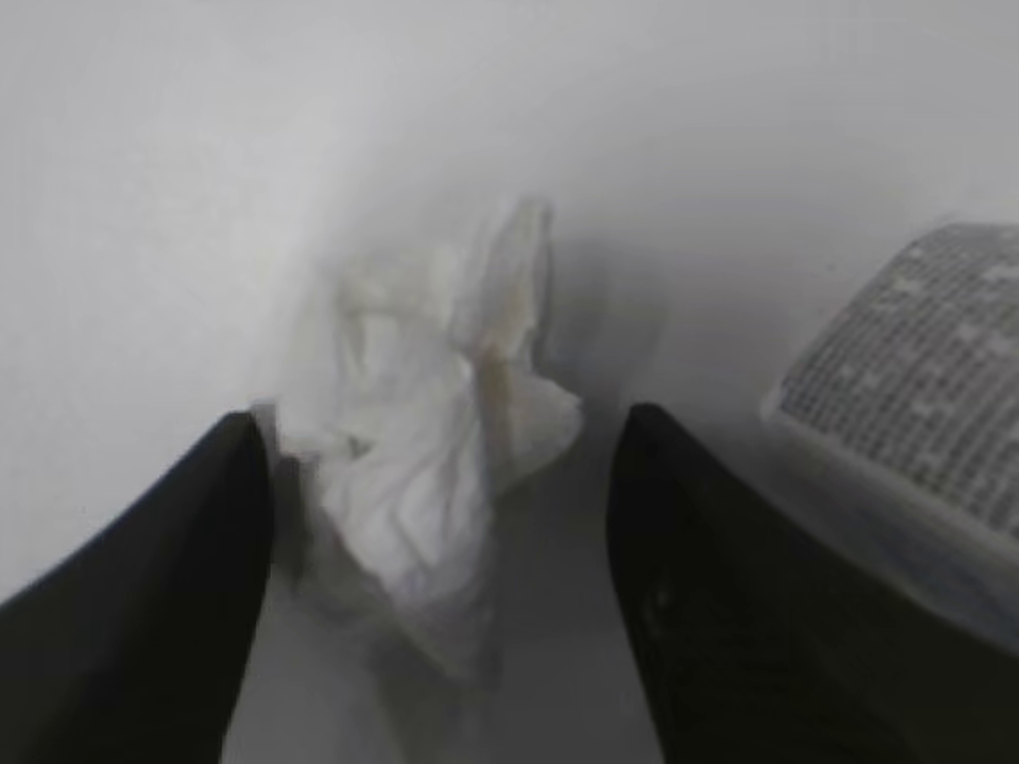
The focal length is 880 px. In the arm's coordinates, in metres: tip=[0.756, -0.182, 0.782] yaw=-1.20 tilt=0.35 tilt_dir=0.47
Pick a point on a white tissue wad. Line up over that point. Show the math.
White tissue wad: pixel (376, 449)
Where the gripper would land: (441, 486)
Error right in the picture ≈ -0.007 m
Error up in the picture ≈ 0.010 m
Picture right, in the arm's axes = (cos(yaw), sin(yaw)) = (cos(-1.20), sin(-1.20)) = (0.362, -0.932)
Picture up, in the arm's axes = (-sin(yaw), cos(yaw)) = (0.932, 0.362)
Move = error right · picture right + error up · picture up = -0.007 · (0.362, -0.932) + 0.010 · (0.932, 0.362) = (0.007, 0.010) m
Goal = tip + move = (0.756, -0.182) + (0.007, 0.010) = (0.763, -0.172) m
Distance to move = √(0.007² + 0.010²) = 0.012 m
Lined up already (within 0.02 m)? 0.012 < 0.02, so yes
